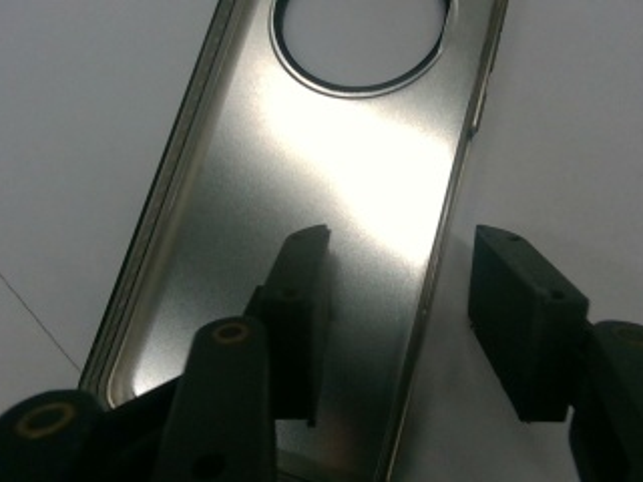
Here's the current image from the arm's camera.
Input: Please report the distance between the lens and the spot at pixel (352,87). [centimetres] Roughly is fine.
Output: 12cm
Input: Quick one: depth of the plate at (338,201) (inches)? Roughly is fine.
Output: 5in
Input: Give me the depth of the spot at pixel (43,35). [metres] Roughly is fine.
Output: 0.15m
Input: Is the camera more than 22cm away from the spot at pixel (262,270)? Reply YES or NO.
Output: NO
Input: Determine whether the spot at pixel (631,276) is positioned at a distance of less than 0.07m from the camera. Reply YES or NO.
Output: NO
